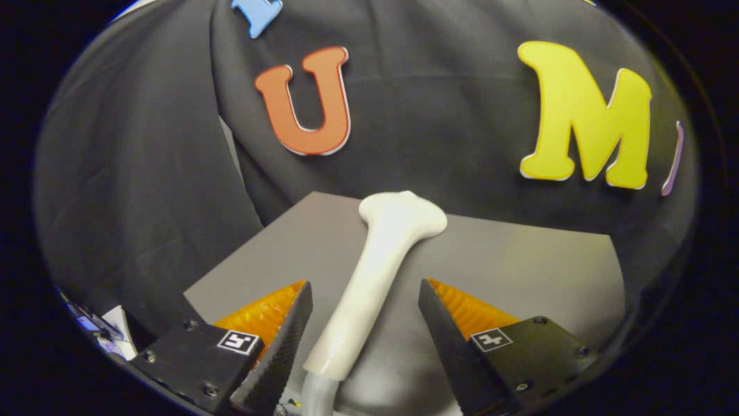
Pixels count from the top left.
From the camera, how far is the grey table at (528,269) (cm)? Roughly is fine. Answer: It's about 17 cm away.
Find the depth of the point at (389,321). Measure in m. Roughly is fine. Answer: The point at (389,321) sits about 0.15 m away.
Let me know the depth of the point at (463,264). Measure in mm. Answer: About 192 mm.
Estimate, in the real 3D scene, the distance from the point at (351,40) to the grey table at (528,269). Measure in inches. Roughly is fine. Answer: Roughly 20 in in a straight line.
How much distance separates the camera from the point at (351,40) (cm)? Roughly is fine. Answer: The depth is 32 cm.
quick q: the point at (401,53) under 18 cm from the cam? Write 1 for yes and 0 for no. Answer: 0
